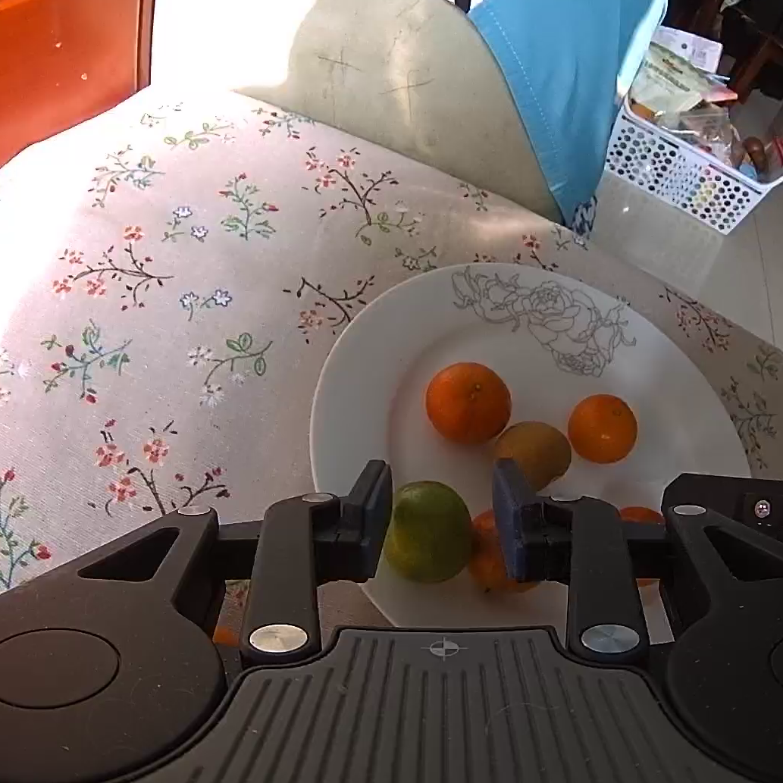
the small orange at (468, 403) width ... 3cm
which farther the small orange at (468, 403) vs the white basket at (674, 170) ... the white basket
